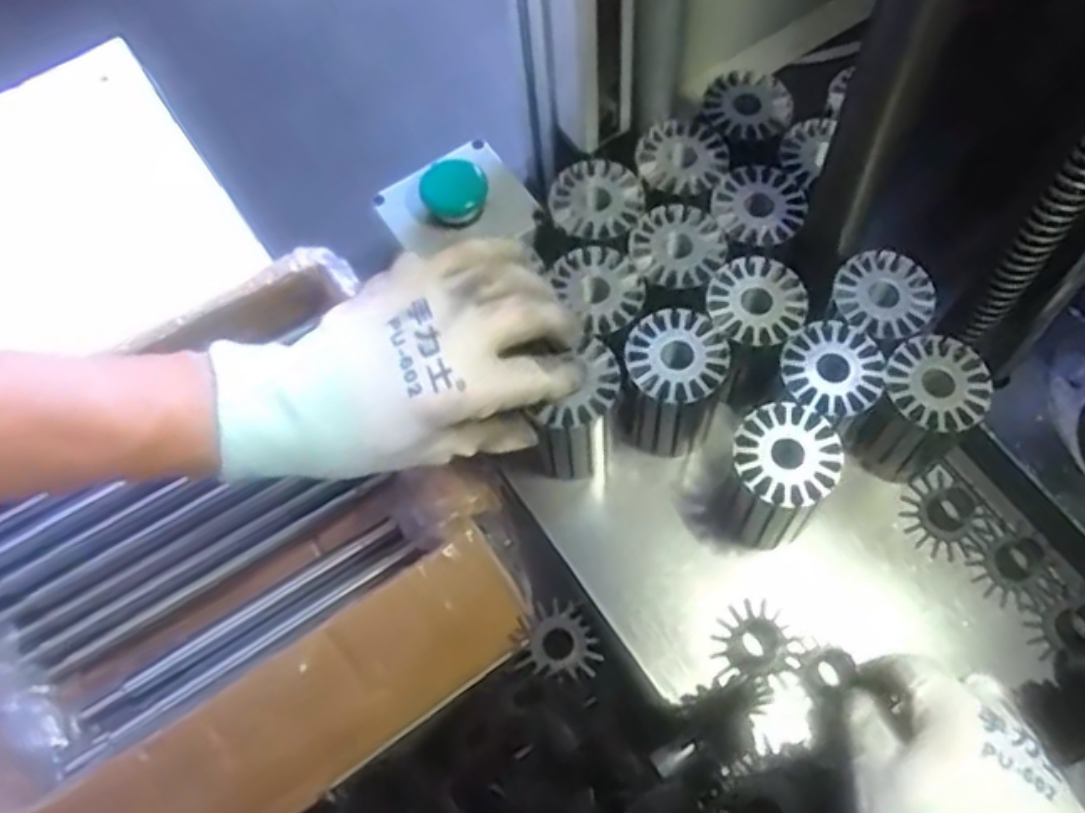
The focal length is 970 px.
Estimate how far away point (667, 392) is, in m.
0.503
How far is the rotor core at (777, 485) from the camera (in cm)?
50.0
